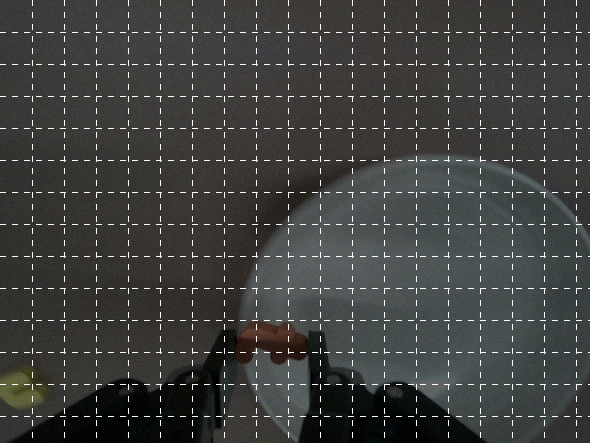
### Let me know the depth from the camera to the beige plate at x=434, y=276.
8.3 inches

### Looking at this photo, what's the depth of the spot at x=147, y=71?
7.4 inches

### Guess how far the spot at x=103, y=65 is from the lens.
7.4 inches

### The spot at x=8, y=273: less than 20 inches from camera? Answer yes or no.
yes

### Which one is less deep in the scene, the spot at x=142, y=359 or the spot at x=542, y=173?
the spot at x=542, y=173

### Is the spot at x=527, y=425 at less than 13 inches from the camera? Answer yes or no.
yes

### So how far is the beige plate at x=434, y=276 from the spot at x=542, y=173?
3.2 inches

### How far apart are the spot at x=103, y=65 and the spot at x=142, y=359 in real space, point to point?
7.1 inches

